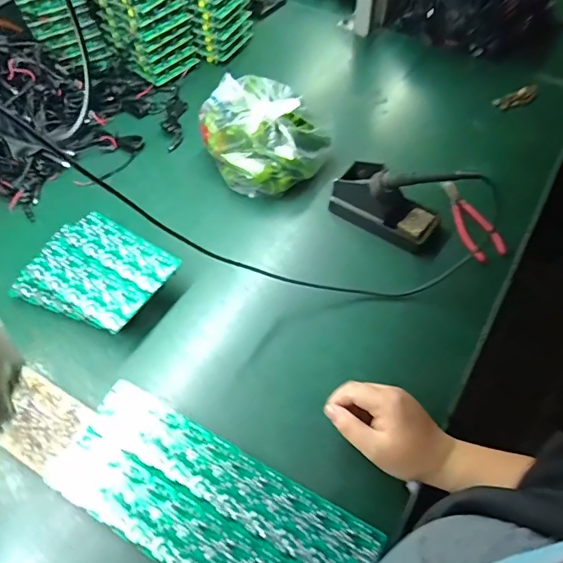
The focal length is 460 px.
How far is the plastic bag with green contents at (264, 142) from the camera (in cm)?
72.0
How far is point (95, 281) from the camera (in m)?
0.599
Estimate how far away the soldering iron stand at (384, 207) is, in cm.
65.9
